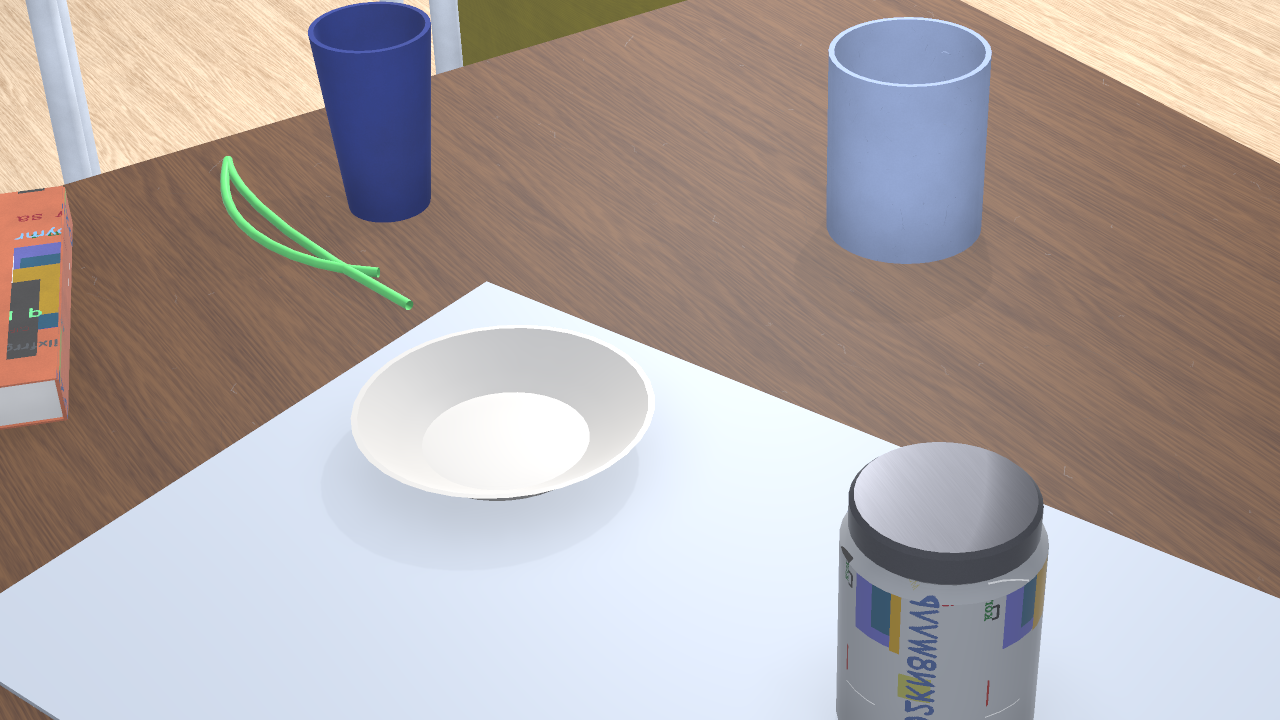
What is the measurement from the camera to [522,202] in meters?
1.22

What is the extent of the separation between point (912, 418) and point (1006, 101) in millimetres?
349

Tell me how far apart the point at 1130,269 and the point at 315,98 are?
1780 mm

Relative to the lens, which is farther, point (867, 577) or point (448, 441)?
point (448, 441)

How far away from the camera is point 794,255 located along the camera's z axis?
1.16 m

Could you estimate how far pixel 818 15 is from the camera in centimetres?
142.2

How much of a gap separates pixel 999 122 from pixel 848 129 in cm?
19.4

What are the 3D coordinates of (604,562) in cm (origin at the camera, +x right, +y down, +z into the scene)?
(-1.6, 9.0, 94.1)

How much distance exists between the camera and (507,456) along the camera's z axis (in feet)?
3.29

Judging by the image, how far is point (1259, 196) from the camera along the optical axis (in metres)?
1.20

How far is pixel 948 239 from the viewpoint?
3.762 feet

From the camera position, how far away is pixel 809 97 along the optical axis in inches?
52.01

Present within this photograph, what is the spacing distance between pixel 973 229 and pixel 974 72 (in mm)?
97

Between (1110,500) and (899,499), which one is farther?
(1110,500)

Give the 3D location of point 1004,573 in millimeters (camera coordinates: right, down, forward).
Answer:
(132, 77, 768)

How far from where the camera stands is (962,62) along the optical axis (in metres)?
1.16

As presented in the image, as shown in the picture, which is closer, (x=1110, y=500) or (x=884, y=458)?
(x=884, y=458)

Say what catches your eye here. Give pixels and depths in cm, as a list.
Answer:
- mug (907,138): 110.7 cm
